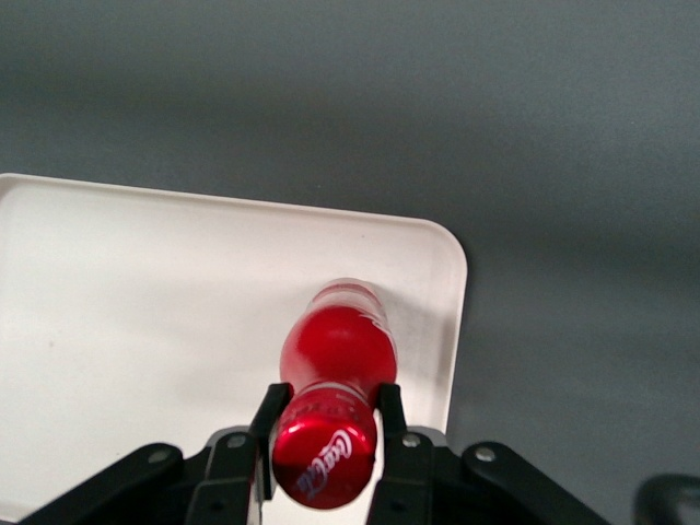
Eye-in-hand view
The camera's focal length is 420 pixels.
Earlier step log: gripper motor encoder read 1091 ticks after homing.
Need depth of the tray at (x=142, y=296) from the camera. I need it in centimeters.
31.1 cm.
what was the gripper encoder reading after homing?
It read 1091 ticks.
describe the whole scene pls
A white tray with rounded corners sits on a plain dark grey surface. A red Coca-Cola bottle is between the black fingers of a gripper at the bottom of the view, with the tray behind it. Nothing else is on the visible part of the tray.
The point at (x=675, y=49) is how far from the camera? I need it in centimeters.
27.5 cm.
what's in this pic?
A black gripper has a red Coca-Cola bottle between its fingers, over a white tray on a dark grey surface.
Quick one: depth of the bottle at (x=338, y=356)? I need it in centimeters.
14.2 cm.
